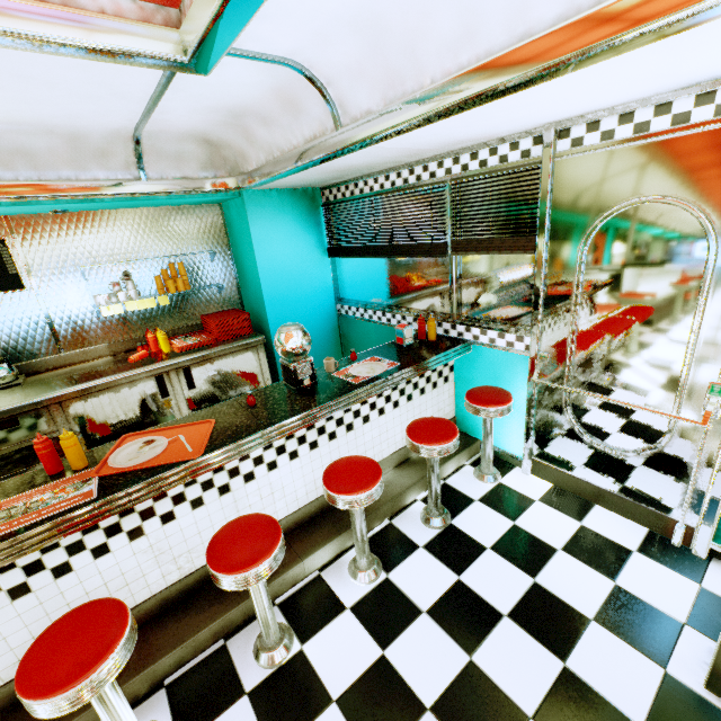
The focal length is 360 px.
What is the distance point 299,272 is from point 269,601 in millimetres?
3483

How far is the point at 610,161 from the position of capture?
2129mm

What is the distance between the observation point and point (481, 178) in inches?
108

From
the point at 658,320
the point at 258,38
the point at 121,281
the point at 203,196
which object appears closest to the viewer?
the point at 258,38

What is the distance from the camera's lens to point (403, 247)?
3.56 meters

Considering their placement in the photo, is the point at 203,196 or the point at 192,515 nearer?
the point at 192,515

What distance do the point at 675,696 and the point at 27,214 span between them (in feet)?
18.9

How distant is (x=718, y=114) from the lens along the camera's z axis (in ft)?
5.77

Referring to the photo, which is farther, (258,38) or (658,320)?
(658,320)

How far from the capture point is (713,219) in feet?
6.12

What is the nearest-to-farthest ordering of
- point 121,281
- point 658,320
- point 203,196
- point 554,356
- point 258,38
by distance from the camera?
point 258,38 < point 658,320 < point 554,356 < point 203,196 < point 121,281

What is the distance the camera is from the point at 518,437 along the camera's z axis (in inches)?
127

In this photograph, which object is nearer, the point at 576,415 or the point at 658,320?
the point at 658,320

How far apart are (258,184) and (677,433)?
3750mm

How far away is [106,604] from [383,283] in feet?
11.4

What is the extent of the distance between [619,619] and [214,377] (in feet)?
12.6

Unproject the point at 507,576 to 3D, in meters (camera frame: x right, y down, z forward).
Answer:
(0.96, 1.41, 2.35)

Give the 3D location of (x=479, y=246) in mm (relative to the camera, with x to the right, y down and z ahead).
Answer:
(960, -924, 2912)

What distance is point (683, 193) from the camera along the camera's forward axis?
1.93 metres

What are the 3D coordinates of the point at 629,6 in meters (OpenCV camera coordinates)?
(0.81, -1.06, 1.08)

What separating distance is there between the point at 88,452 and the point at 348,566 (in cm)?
180

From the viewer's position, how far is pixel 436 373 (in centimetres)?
337

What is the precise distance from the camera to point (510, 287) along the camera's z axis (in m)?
2.91
